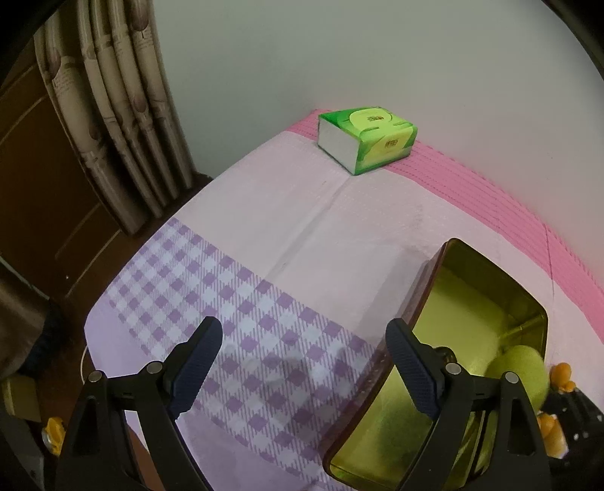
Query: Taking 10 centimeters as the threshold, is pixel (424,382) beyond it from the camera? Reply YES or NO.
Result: NO
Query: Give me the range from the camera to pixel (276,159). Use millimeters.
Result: 332 millimeters
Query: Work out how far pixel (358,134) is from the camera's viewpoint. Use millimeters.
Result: 269 millimeters
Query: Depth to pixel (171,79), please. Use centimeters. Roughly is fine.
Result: 59 centimeters
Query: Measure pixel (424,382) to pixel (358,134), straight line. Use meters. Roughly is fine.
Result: 0.29 meters
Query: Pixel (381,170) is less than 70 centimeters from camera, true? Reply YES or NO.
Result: YES
